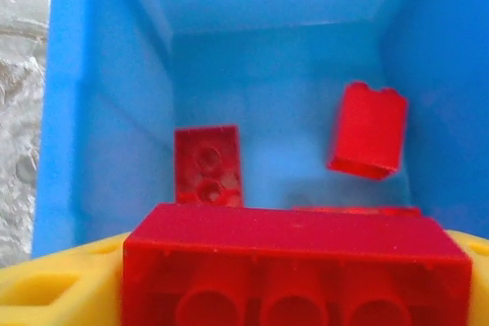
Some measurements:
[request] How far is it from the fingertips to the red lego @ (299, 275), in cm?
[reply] 2.9
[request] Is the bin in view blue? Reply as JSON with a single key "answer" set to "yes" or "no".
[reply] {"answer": "yes"}
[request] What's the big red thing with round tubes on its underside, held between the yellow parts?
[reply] a toy building brick
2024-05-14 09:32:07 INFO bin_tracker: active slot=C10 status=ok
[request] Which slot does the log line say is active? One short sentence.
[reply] The active slot is C10.
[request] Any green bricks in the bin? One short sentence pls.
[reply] No, there are no green bricks in the bin.
